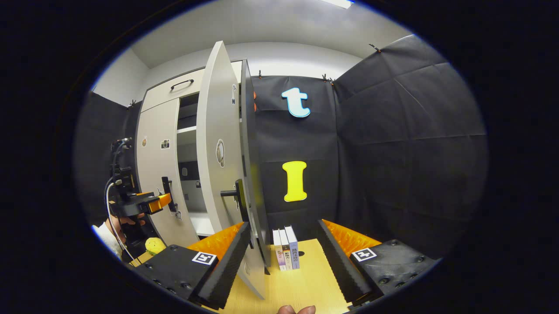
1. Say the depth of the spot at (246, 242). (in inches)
Somewhere near 4.4 inches.
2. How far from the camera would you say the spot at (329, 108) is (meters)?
The spot at (329, 108) sits about 0.602 meters away.
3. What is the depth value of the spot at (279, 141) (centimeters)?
Looks like 58.7 centimeters.
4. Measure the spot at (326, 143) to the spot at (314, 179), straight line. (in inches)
Approximately 8.4 inches.
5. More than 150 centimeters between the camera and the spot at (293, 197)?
no
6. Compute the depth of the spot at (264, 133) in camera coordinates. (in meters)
Estimated at 0.567 meters.
